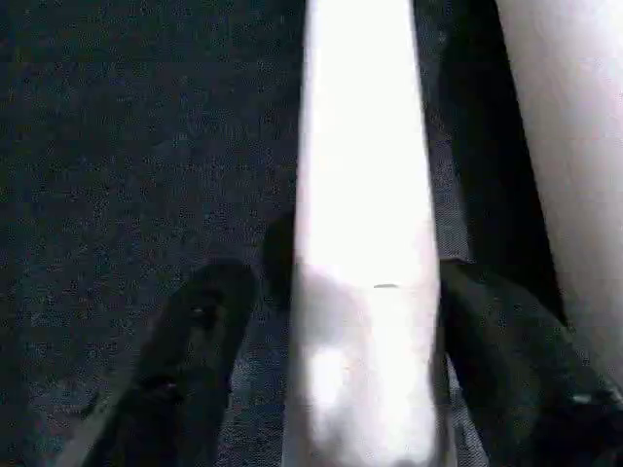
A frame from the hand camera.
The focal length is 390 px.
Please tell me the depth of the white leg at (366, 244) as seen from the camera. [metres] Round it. roughly 0.09 m
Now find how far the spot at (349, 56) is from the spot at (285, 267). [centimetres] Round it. roughly 9 cm
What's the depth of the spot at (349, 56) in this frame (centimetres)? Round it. roughly 11 cm
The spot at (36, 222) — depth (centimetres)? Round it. roughly 18 cm
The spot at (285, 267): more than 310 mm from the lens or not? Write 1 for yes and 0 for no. 0
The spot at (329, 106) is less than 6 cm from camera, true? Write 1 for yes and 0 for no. 0
